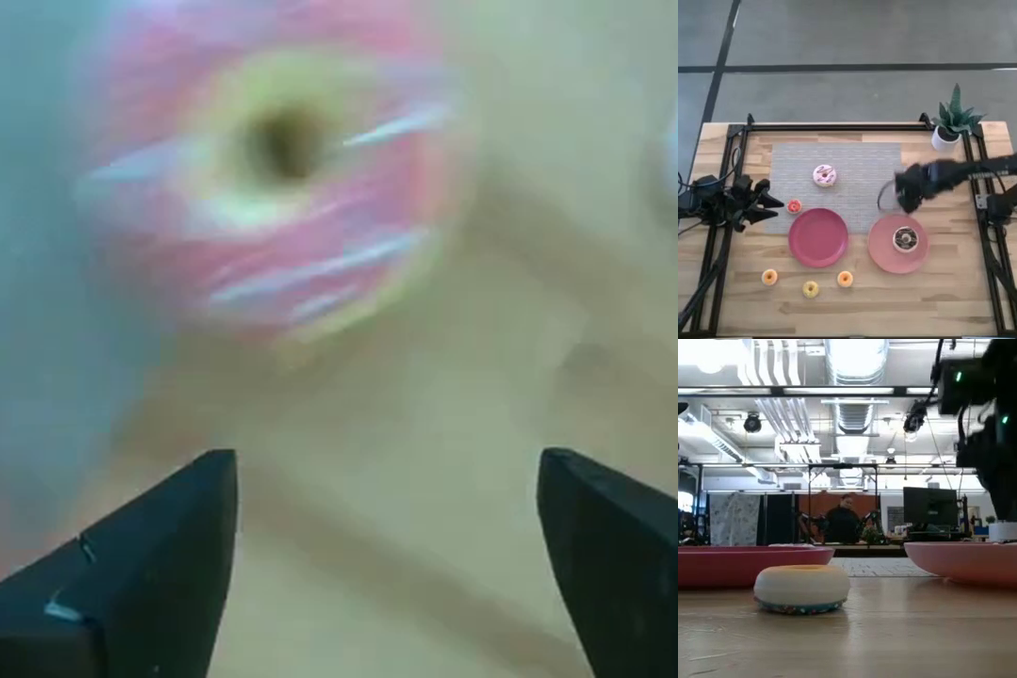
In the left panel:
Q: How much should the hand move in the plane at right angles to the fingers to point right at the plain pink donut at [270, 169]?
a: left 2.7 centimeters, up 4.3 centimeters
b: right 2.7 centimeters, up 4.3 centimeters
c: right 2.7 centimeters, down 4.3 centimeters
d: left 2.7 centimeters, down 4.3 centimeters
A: a
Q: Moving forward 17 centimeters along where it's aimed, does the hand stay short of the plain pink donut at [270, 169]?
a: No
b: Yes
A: a
